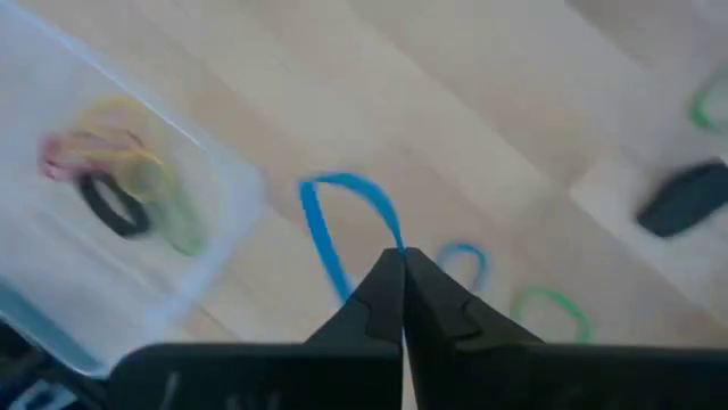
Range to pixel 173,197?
It's about 266 millimetres away.
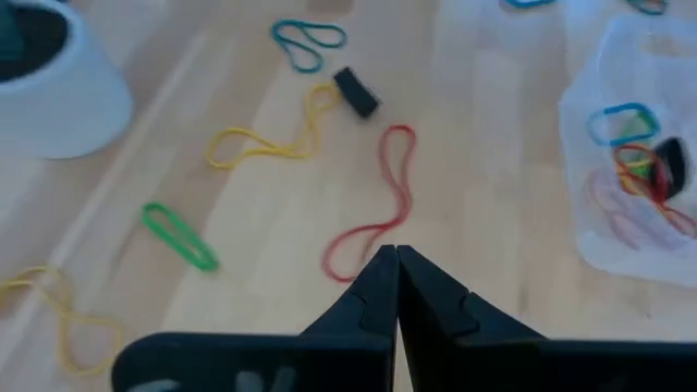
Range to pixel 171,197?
It's about 269 millimetres away.
